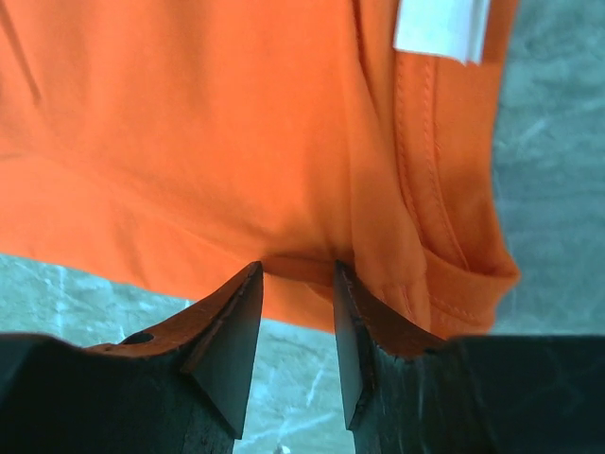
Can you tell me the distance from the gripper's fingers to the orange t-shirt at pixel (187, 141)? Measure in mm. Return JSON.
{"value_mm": 66}
